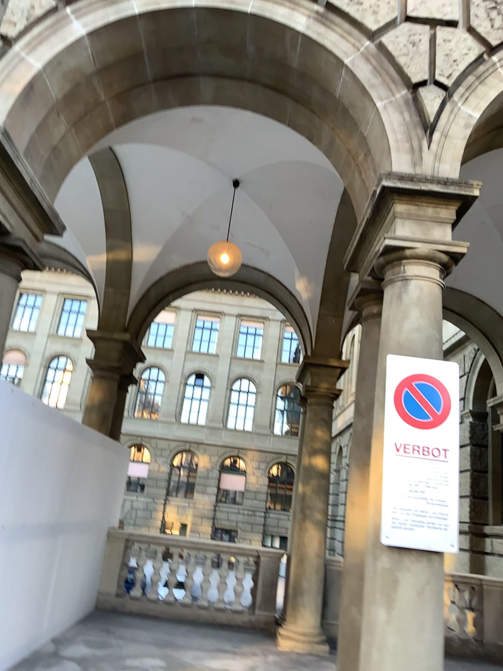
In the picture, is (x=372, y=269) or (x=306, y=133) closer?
(x=372, y=269)

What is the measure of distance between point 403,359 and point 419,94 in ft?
5.98

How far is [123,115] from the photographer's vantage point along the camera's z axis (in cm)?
485

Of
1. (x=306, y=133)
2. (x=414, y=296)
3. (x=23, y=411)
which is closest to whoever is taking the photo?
(x=414, y=296)

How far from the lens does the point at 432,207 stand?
3463 mm

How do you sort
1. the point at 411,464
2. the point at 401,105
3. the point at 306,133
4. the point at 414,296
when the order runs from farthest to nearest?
1. the point at 306,133
2. the point at 401,105
3. the point at 414,296
4. the point at 411,464

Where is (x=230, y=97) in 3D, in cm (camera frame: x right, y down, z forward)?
(-17, -201, 484)

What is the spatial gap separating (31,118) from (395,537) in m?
3.58

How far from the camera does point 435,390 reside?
3.05 metres

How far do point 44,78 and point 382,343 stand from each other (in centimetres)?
295

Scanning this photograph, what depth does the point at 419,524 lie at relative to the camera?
289cm

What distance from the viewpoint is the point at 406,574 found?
278cm

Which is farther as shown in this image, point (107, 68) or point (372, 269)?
point (107, 68)

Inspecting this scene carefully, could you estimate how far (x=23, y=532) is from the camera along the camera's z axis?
173 inches

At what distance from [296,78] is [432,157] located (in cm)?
143

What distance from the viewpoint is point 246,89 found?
4715mm

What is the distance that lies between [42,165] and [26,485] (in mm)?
2531

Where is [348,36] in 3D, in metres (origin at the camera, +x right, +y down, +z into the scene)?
(0.67, -2.01, 3.83)

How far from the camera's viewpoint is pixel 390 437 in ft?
9.98

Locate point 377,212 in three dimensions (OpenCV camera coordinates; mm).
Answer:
(869, -796, 3822)

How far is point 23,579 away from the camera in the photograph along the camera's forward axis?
4398 mm

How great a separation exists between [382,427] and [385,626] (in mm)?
989

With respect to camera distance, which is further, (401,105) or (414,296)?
(401,105)
